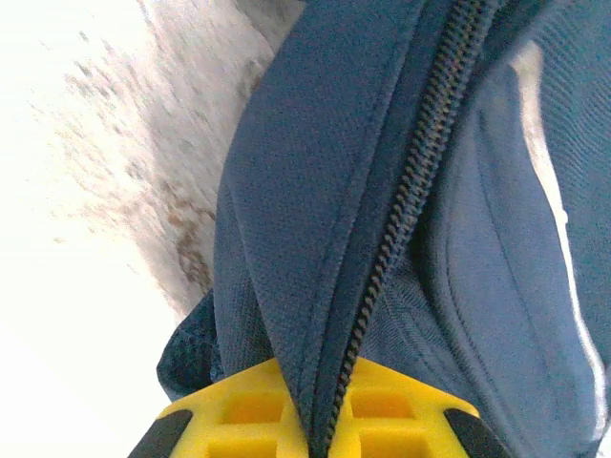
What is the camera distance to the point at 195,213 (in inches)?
5.88

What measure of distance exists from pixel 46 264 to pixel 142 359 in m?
0.055

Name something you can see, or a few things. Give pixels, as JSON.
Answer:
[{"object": "zip teeth", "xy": [410, 191]}]

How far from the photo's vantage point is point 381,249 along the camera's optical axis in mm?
68

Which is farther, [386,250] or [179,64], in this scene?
[179,64]

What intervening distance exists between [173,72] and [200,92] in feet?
0.037

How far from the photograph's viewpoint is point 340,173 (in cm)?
7.5

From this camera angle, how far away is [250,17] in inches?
5.46

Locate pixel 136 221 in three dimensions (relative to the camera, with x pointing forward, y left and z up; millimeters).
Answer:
(139, 62, 3)

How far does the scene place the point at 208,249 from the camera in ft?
0.514

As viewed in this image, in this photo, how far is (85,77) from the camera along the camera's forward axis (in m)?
0.118

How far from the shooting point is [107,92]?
122 mm

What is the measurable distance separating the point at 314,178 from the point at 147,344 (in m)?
0.117

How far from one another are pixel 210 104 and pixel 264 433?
0.386ft

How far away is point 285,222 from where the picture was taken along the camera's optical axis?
79mm

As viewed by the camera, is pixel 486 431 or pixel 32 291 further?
pixel 32 291

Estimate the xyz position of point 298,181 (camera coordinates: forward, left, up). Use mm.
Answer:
(80, 1, 10)
